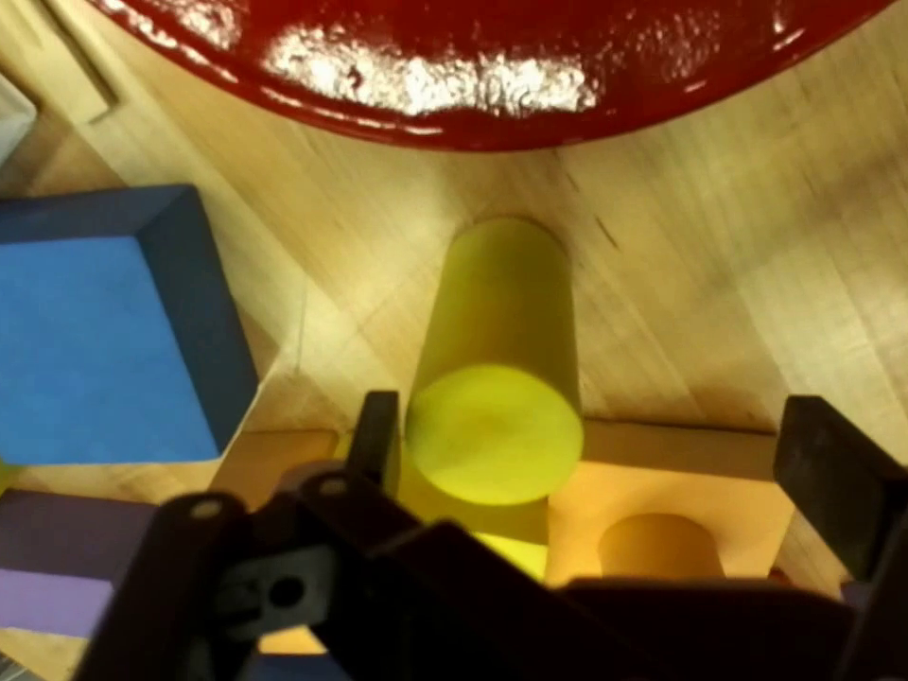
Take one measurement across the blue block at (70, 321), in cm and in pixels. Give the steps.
Physical size ≈ 8.1 cm
Edges: (56, 196), (86, 464)
Size in pixels = √((86 - 56)² + (464 - 196)²) = 270 px
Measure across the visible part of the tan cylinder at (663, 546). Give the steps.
Physical size ≈ 3.6 cm
Edges: (599, 546), (716, 546)
Size in pixels = 716 - 599 = 117 px
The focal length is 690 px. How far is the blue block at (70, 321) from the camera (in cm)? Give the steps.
Distance from the camera = focal length · physical size / size in pixels = 690 · 8.1 / 270 = 20.7 cm
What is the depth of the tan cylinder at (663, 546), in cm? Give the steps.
Distance from the camera = focal length · physical size / size in pixels = 690 · 3.6 / 117 = 21.2 cm
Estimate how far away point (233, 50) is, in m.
0.158
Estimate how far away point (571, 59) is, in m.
0.153
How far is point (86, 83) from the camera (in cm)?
18.4
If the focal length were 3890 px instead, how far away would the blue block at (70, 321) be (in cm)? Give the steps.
Distance from the camera = focal length · physical size / size in pixels = 3890 · 8.1 / 270 = 116.7 cm
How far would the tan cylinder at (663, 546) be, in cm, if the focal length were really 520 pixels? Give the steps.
Distance from the camera = focal length · physical size / size in pixels = 520 · 3.6 / 117 = 16.0 cm
